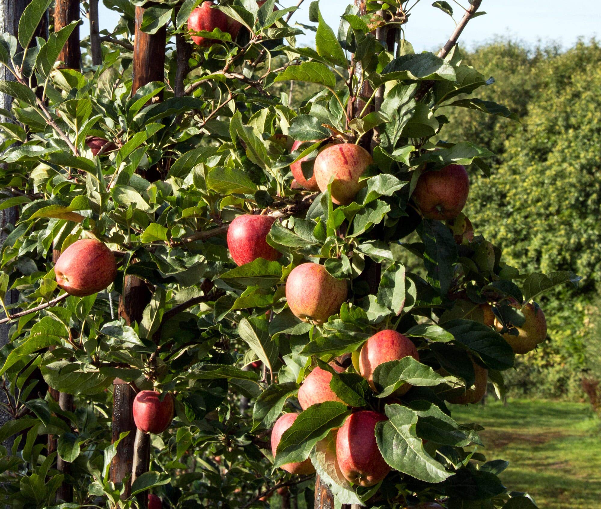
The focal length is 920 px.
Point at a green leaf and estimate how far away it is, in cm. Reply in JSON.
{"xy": [407, 445], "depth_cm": 93.3}
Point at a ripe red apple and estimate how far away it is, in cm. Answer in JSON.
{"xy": [360, 449], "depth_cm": 97.0}
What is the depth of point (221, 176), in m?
1.138
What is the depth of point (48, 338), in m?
1.234
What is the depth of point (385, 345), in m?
0.981
